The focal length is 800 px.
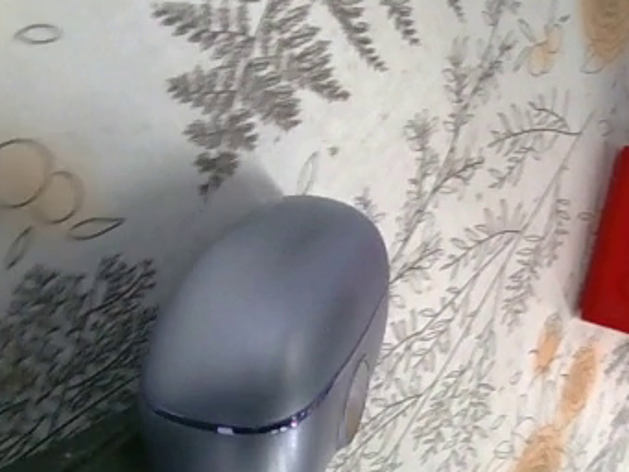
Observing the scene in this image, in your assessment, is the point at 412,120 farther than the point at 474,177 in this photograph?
No

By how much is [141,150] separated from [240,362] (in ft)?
0.145

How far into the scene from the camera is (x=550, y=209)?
0.247 meters

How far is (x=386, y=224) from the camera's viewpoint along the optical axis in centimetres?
18.9

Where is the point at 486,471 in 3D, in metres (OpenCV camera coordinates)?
(0.057, 0.078, 0.253)

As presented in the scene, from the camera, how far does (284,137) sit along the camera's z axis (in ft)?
0.529

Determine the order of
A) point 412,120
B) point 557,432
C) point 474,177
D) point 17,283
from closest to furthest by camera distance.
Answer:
point 17,283
point 412,120
point 474,177
point 557,432

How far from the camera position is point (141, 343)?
0.147 metres

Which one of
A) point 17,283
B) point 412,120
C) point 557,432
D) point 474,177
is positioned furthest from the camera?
point 557,432

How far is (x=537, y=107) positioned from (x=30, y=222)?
0.493ft

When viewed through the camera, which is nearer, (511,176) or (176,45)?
(176,45)

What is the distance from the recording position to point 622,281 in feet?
0.870

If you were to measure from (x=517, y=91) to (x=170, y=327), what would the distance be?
13.6 cm

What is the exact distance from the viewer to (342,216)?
13.5cm

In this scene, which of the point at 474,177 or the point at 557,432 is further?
the point at 557,432

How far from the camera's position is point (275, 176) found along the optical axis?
16.2cm

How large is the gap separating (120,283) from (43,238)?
16 mm

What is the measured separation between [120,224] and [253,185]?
0.095 feet

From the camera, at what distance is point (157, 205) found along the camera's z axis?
0.144 metres

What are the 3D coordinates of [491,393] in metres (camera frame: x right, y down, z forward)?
(0.056, 0.050, 0.244)

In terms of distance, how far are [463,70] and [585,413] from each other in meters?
0.171

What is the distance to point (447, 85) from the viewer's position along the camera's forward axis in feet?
0.638

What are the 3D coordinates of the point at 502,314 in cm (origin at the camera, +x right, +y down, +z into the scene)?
(5.8, 2.4, 23.9)
